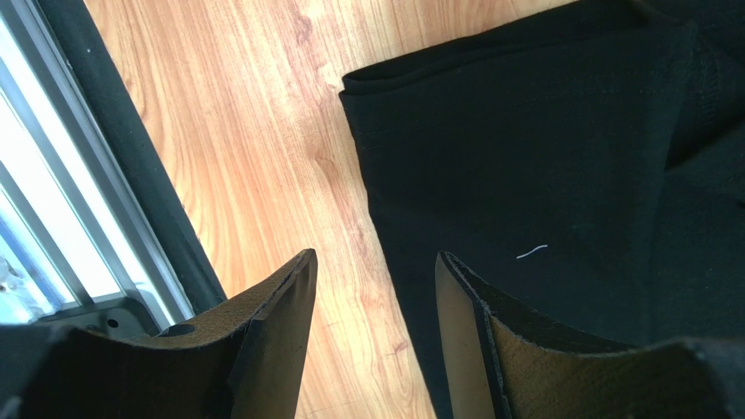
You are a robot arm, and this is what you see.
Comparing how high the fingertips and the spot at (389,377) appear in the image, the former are higher.
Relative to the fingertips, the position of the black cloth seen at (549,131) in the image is higher.
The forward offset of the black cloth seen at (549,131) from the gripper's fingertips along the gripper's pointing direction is 6 centimeters.
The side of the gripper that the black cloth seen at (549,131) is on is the right.
